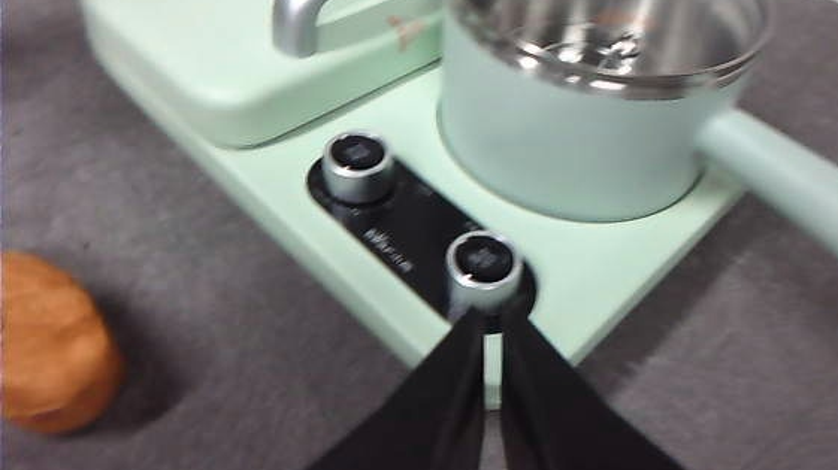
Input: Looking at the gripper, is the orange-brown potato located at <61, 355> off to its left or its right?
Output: Left.
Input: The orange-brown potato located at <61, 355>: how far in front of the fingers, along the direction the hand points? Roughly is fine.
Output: About 0.12 m.
